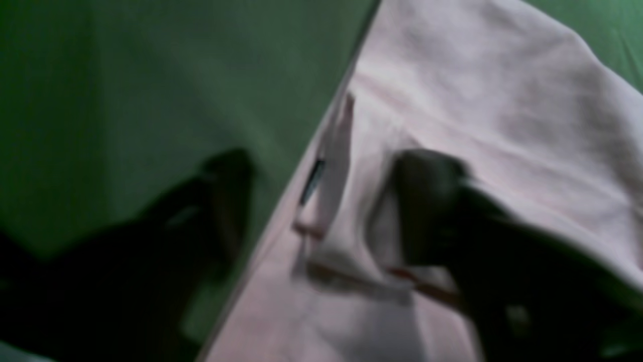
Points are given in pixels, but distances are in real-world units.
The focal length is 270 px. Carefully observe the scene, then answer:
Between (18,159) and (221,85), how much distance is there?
0.083 meters

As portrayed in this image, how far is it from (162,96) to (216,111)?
2.3cm

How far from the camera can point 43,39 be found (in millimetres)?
110

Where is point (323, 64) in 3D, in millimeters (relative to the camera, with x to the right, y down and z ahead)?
(-1, -55, 126)

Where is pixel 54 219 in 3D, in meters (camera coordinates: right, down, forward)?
(-0.106, 0.014, 0.104)

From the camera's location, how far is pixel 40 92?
108 millimetres

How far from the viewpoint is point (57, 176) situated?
10.6 cm

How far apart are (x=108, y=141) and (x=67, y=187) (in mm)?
23

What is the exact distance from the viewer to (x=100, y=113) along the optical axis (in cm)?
11.0

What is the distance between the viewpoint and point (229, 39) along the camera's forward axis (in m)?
0.119

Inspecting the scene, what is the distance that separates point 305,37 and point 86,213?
0.117 meters

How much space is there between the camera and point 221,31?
11.9 cm

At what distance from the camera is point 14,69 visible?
107 millimetres

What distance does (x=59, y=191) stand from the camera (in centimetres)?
10.5

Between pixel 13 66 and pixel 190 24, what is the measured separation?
0.235 feet

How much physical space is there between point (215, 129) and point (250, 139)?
0.015 m

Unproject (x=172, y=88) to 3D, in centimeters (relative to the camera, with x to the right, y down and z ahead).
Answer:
(-6.5, -4.0, 11.4)

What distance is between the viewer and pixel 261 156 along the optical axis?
11.2 cm
